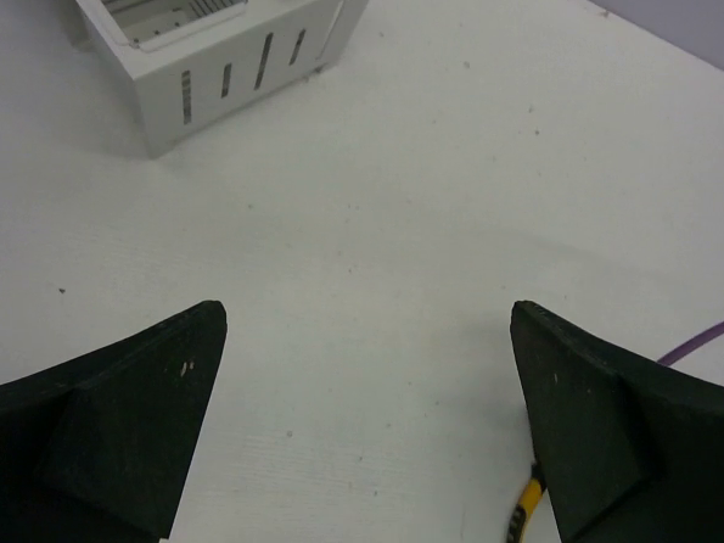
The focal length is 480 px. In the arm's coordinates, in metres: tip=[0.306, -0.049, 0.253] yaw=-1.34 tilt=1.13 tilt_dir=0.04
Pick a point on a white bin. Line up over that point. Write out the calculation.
White bin: at (224, 50)
Going straight down, the gripper lands at: (259, 339)
Gap right in the picture ≈ -0.046 m
Gap up in the picture ≈ 0.173 m
Picture right, in the arm's axes = (cos(yaw), sin(yaw)) = (cos(-1.34), sin(-1.34)) = (0.229, -0.973)
Picture up, in the arm's axes = (-sin(yaw), cos(yaw)) = (0.973, 0.229)
Move = gap right · picture right + gap up · picture up = -0.046 · (0.229, -0.973) + 0.173 · (0.973, 0.229) = (0.158, 0.084) m
Goal = tip + move = (0.306, -0.049) + (0.158, 0.084) = (0.464, 0.035) m
Length of the move = √(0.158² + 0.084²) = 0.179 m
Lined up before moving (within 0.02 m)? 0.179 ≥ 0.02, so no
